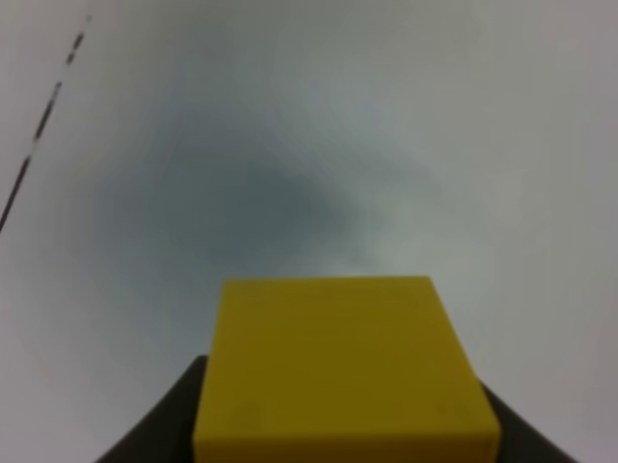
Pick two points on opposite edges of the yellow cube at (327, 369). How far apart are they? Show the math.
True span: about 4.5 cm
Endpoints: (206, 369), (471, 369)
Apparent span = 471 - 206 = 265 px
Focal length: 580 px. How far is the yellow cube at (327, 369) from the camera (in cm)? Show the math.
Depth = focal length * true span / apparent span = 580 * 4.5 / 265 = 9.8 cm
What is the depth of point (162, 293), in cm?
21.7
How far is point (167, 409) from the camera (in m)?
0.097
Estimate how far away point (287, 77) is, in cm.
20.3
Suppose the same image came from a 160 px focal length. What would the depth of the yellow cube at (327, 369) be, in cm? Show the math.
Depth = focal length * true span / apparent span = 160 * 4.5 / 265 = 2.7 cm
